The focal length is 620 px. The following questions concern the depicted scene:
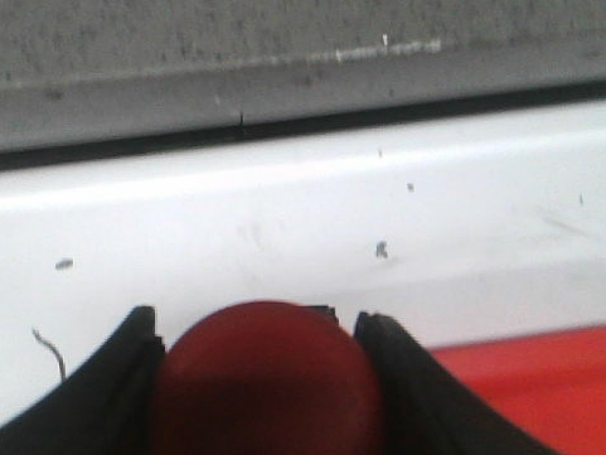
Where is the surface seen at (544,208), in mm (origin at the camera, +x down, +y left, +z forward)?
(-9, -115, 304)

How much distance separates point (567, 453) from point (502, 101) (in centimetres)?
16.6

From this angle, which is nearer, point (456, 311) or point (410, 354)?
point (410, 354)

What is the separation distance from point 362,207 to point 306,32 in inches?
4.19

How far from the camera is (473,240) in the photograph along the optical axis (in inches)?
11.66

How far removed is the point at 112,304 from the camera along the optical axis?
27.4 centimetres

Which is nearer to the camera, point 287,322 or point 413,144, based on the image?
point 287,322

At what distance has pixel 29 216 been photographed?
27.9 cm

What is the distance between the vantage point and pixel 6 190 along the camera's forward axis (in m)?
0.28

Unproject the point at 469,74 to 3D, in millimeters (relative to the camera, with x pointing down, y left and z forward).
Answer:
(-60, -65, 248)

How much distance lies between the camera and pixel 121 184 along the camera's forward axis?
0.29 m

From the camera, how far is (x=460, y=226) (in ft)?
0.98

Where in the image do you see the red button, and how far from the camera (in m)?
[265, 420], 0.095 m

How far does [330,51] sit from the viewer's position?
0.21m

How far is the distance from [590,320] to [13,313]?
0.26m

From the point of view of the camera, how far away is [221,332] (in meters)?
0.10

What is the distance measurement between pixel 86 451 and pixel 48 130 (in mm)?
194

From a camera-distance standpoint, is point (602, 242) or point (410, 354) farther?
point (602, 242)
